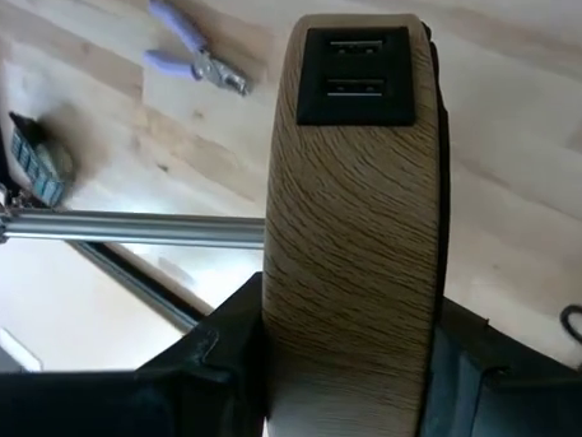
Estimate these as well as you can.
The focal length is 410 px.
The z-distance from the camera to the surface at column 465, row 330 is 7 centimetres.
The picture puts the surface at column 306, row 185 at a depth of 8 centimetres.
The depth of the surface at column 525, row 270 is 35 centimetres.
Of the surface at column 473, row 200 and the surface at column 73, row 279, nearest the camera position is the surface at column 473, row 200.
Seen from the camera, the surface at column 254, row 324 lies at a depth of 8 centimetres.
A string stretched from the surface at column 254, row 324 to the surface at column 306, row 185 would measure 3 centimetres.
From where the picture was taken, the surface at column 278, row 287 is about 8 centimetres away.
